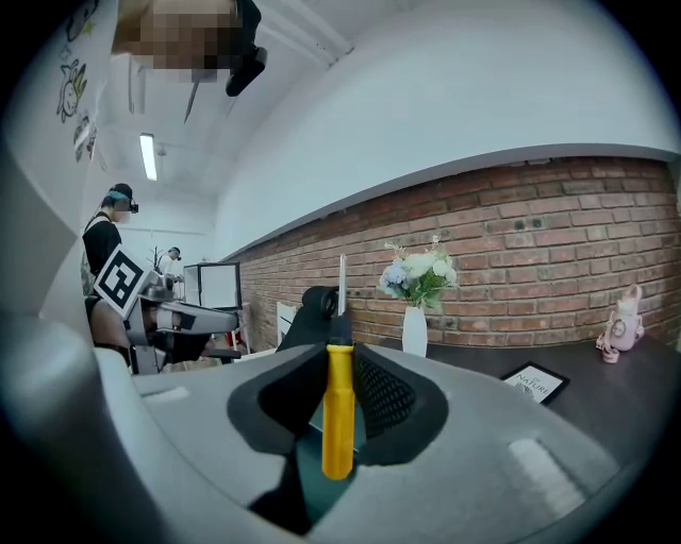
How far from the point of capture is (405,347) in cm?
44.0

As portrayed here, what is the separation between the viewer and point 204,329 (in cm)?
15.5

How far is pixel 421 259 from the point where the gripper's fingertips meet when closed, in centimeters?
34.0

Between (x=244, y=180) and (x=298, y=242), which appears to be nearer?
(x=298, y=242)

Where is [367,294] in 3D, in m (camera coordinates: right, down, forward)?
(0.133, 0.138, 0.775)

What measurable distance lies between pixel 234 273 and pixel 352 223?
3.733 ft

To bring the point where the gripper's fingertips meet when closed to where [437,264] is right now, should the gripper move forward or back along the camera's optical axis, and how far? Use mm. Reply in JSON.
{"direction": "forward", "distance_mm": 233}

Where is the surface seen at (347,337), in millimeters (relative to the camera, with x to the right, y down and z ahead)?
(5, 50, 109)

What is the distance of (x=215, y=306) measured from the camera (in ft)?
3.889

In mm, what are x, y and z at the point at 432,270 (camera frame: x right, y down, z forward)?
(219, 9, 356)

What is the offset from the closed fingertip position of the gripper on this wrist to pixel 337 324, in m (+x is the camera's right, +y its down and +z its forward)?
(0.005, -0.011, 0.006)

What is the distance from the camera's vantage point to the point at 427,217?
597 mm

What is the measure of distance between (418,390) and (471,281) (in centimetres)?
62.5

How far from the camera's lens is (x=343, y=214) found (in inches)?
34.29

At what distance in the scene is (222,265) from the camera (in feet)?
4.119

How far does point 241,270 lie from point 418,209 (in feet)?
7.184

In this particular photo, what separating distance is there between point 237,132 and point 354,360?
2.764 meters

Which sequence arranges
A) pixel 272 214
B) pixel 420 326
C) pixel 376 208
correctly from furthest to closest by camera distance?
1. pixel 272 214
2. pixel 376 208
3. pixel 420 326

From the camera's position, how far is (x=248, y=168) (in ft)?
5.300

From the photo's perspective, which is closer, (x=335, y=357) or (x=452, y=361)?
(x=335, y=357)

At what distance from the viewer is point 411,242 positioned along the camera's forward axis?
642 mm

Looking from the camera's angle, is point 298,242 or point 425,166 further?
point 298,242

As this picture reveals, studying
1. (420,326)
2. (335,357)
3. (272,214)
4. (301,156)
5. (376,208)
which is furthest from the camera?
(272,214)

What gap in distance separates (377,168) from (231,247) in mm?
2075

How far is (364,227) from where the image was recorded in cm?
78.8

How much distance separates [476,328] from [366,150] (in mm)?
847

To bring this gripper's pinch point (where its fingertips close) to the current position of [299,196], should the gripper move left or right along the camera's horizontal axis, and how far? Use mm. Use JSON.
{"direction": "left", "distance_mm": 240}
